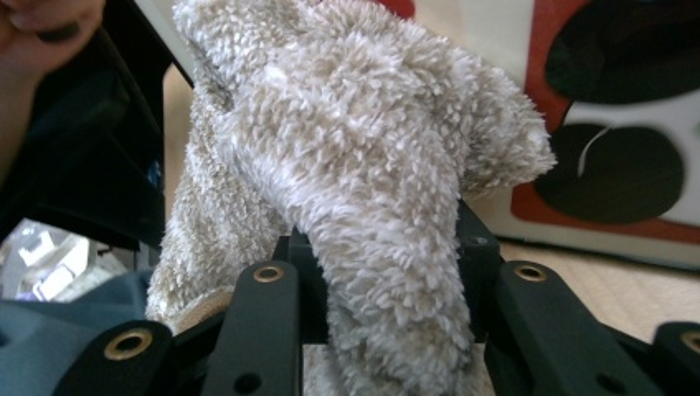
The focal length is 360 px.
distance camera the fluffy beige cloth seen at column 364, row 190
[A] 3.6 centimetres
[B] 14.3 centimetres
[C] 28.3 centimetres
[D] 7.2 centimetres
D
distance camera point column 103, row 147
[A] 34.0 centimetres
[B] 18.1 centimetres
A
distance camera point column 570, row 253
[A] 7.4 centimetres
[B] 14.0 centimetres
B
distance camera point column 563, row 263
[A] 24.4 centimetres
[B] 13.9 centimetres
B
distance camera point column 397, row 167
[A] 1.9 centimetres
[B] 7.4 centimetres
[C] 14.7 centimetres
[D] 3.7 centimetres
B
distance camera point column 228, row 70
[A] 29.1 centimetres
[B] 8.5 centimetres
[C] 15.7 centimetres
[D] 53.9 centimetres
B
